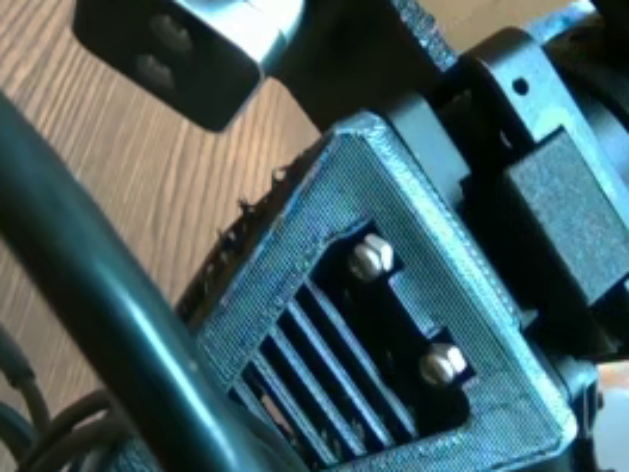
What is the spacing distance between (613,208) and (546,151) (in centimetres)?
1.5

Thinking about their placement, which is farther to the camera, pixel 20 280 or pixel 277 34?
pixel 20 280

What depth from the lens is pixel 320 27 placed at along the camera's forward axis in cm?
16.8

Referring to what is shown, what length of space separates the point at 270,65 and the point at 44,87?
0.268 m

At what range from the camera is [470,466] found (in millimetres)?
124

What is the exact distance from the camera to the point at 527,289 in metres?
0.129

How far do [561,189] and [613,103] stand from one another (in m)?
0.052

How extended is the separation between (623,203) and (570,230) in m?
0.012

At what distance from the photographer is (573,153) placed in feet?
0.414

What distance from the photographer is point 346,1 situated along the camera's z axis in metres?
0.160

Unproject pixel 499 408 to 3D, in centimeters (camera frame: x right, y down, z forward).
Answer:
(3.0, 2.8, 12.4)

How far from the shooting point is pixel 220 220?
48.4 centimetres

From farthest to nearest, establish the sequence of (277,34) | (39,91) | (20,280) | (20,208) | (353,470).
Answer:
(39,91) → (20,280) → (277,34) → (353,470) → (20,208)

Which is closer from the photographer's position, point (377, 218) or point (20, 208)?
point (20, 208)

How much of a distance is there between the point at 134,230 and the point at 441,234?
0.313m

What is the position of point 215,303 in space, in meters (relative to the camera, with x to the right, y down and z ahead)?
(-0.015, 0.011, 0.122)

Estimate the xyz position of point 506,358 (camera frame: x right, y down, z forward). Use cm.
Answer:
(3.1, 2.0, 12.3)

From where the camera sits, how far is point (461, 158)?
0.129m

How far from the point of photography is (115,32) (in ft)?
0.548

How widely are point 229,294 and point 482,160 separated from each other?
0.050 metres

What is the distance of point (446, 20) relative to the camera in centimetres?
86.2

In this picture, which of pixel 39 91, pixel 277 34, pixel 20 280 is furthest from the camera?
pixel 39 91

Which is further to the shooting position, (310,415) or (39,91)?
(39,91)
